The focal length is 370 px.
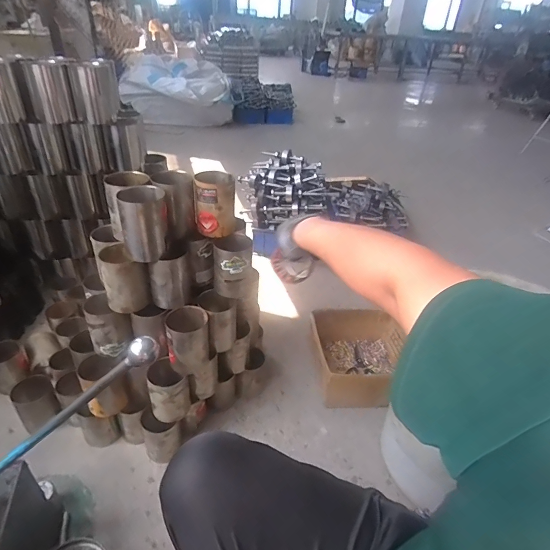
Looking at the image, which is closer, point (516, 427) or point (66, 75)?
point (516, 427)

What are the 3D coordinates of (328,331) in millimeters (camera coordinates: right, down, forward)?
(188, 200, 1322)

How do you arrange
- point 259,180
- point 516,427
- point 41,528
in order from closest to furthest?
point 516,427 → point 41,528 → point 259,180

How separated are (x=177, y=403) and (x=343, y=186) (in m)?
1.468

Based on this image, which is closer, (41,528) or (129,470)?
(41,528)

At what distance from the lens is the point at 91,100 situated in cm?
114.8

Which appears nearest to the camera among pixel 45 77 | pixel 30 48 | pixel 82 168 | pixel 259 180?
pixel 45 77

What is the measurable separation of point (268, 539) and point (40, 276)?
130.3cm

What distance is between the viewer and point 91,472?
0.896 meters

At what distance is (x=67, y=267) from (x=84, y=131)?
0.503 m

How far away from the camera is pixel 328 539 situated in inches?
17.56

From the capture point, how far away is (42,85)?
1.107 meters

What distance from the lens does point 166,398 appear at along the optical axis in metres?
0.832

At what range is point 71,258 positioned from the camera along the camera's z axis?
1.381 metres

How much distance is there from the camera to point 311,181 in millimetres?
1675

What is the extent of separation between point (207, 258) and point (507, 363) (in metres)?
0.751

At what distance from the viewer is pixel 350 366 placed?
121.8 centimetres

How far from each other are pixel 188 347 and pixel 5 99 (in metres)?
0.949

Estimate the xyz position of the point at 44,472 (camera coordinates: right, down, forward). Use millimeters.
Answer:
(-546, 467, 885)

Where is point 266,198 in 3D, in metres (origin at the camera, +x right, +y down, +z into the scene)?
(-0.039, -0.338, 1.639)

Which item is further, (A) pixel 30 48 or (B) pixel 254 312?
(A) pixel 30 48

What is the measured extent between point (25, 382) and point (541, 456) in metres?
1.106

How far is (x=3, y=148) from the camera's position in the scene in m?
1.153
